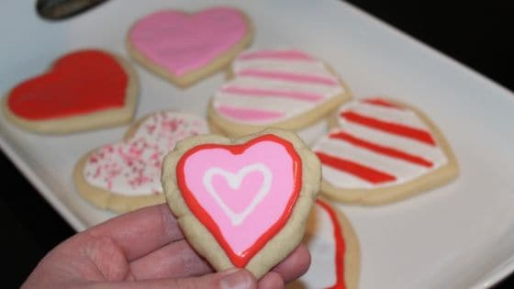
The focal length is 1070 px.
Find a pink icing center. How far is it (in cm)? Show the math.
Location: (187, 37)
Endpoints: (133, 45), (247, 28)
Span in pixels = sqrt((247 - 133)^2 + (45 - 28)^2) = 115 px
Actual span ≈ 7.0 cm
Distance from the camera = focal length * actual span / span in pixels = 1070 * 7.0 / 115 = 65.1 cm
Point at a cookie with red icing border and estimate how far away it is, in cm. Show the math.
Location: (241, 195)
Endpoints: (164, 192), (313, 201)
Span in pixels = sqrt((313 - 164)^2 + (201 - 192)^2) = 149 px
Actual span ≈ 6.3 cm
Distance from the camera = focal length * actual span / span in pixels = 1070 * 6.3 / 149 = 45.2 cm
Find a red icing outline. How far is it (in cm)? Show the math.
Location: (210, 220)
Endpoints: (211, 233), (288, 141)
Span in pixels = sqrt((288 - 211)^2 + (233 - 141)^2) = 120 px
Actual span ≈ 5.1 cm
Distance from the camera = focal length * actual span / span in pixels = 1070 * 5.1 / 120 = 45.5 cm
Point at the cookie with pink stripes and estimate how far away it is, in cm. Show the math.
Location: (276, 93)
Endpoints: (210, 104), (342, 82)
Span in pixels = sqrt((342 - 210)^2 + (104 - 82)^2) = 134 px
Actual span ≈ 7.7 cm
Distance from the camera = focal length * actual span / span in pixels = 1070 * 7.7 / 134 = 61.5 cm
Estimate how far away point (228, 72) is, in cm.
63.9
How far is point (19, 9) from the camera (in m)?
0.635
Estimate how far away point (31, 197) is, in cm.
58.1
